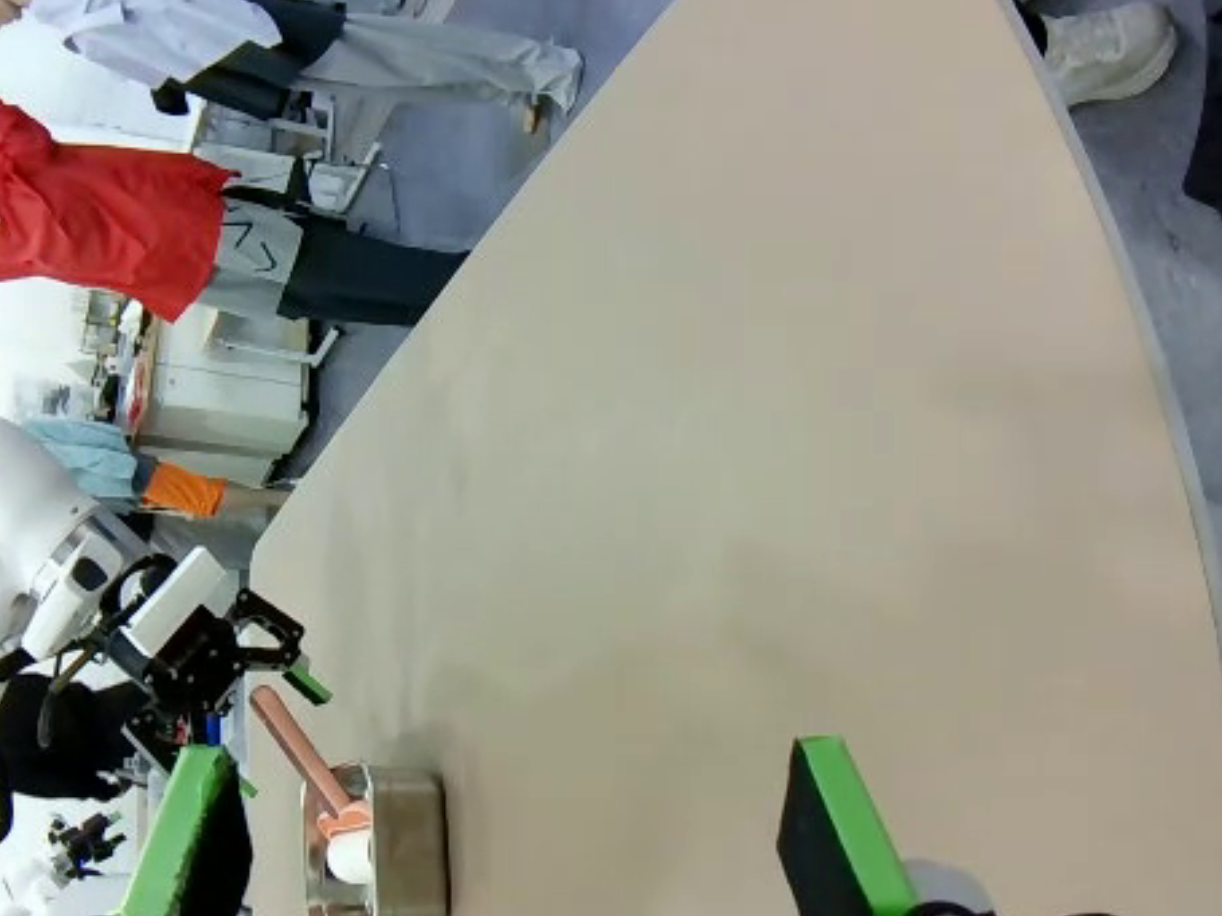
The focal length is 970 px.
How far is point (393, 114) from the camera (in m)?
3.947
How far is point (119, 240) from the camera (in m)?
2.081
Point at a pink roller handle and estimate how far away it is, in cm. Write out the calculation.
Pixel: (264, 699)
Endpoints: (256, 688), (340, 806)
Apparent span = √((340 − 256)² + (806 − 688)²) = 145 px
Physical span ≈ 10.5 cm
Depth = focal length × physical span / apparent span = 970 × 10.5 / 145 = 70.2 cm
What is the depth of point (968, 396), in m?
0.296
